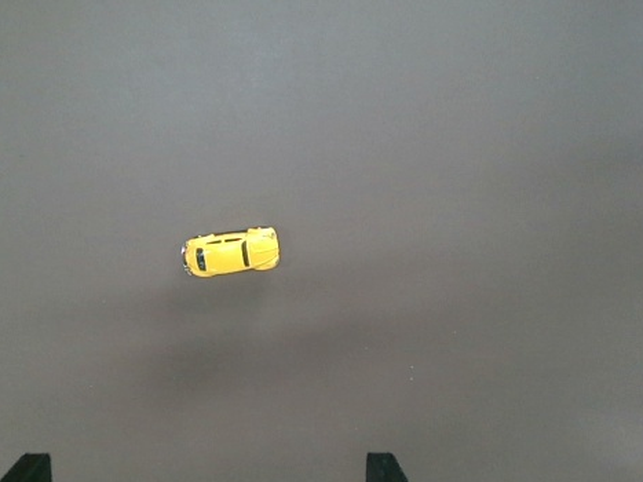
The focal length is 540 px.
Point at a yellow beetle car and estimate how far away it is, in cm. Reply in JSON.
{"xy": [214, 254], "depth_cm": 58.9}
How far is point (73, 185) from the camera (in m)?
0.605
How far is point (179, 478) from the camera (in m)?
0.681
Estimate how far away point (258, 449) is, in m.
0.672
